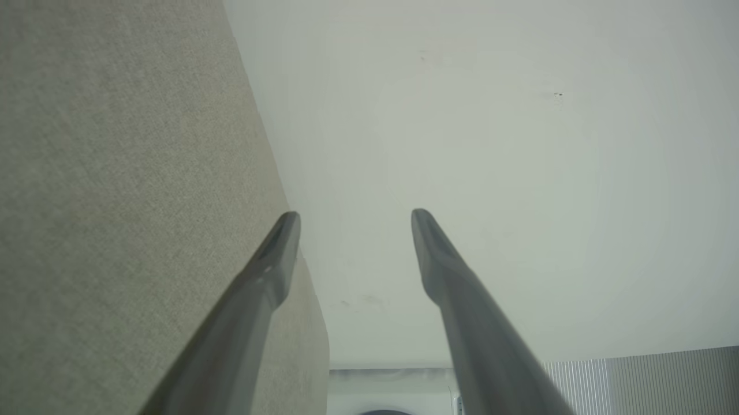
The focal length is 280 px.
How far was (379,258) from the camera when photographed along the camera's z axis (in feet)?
2.64

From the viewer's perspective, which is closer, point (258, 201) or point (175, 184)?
point (175, 184)

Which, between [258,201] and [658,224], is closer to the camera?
[258,201]

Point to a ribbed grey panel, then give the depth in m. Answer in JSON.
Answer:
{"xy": [652, 381], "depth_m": 1.023}

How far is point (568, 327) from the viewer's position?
91.3 centimetres

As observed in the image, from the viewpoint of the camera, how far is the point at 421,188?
2.191ft

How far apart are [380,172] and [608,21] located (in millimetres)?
494

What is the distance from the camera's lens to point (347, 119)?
0.57 meters

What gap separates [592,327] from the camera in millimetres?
903

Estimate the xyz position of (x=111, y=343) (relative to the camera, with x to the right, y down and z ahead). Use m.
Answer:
(-0.134, 0.076, 0.141)

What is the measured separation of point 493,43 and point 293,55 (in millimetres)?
353

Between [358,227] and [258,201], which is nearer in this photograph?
[258,201]

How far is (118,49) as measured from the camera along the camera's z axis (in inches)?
6.15

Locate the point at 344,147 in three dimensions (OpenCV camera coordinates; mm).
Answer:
(-48, -110, 601)

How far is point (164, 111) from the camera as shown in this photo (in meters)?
0.19

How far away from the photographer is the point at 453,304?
0.236 feet

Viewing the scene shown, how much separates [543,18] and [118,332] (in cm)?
66.1

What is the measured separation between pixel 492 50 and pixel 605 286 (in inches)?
32.14
